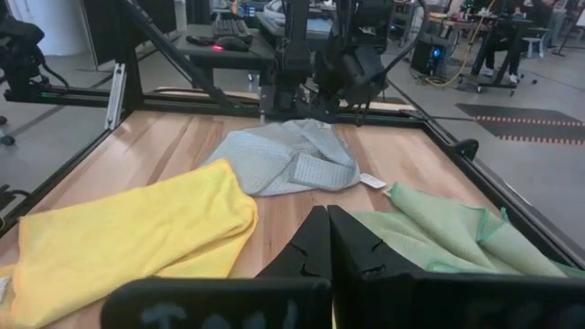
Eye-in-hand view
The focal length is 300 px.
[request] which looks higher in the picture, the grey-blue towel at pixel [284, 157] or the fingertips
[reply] the grey-blue towel at pixel [284, 157]
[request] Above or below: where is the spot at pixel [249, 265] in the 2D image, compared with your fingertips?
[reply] below
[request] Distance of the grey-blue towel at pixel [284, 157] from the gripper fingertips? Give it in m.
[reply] about 0.446 metres
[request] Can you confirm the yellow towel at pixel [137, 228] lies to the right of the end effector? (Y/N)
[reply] N
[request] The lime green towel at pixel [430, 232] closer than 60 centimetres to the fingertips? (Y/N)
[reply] Y
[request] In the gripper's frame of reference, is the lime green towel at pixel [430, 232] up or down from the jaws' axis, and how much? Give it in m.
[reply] down 0.182 metres
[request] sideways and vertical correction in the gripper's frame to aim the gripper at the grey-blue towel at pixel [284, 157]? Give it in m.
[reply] left 0.029 metres and down 0.123 metres
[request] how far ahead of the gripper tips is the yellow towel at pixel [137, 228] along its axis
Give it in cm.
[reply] about 24.2 centimetres
